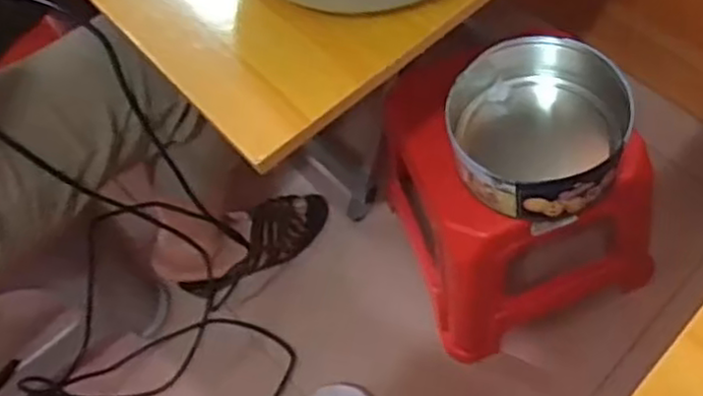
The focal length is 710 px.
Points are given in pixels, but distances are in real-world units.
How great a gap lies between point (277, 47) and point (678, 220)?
0.604m

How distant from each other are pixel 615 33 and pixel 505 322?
475 millimetres

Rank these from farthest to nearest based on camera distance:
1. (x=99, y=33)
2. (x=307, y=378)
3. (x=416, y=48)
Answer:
(x=307, y=378) > (x=99, y=33) > (x=416, y=48)

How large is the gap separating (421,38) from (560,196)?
0.225m

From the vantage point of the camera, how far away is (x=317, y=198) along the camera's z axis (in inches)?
43.22

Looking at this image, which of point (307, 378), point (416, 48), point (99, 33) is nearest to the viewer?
point (416, 48)

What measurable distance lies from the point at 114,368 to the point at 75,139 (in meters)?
0.355

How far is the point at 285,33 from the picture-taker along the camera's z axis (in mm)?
622

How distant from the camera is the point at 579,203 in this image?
0.693 meters

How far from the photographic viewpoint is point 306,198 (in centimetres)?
109.4

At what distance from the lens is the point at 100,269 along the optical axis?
95.3 cm

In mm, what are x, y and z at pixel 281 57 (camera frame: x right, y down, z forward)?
(-57, -119, 610)

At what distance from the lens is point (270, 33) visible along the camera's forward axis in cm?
62.8

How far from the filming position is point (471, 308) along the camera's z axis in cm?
83.9

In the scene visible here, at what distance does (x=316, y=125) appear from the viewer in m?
0.556

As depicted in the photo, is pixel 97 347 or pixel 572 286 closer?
pixel 572 286

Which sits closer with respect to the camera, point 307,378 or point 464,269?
point 464,269

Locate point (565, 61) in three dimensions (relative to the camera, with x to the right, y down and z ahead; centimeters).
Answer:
(22.2, -14.1, 70.4)

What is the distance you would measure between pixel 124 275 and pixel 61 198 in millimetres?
230

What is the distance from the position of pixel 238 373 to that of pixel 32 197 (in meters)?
0.356

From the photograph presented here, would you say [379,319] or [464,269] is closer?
[464,269]

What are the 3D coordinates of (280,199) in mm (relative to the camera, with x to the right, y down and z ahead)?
(-98, 0, 1091)

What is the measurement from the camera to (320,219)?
109.8 cm
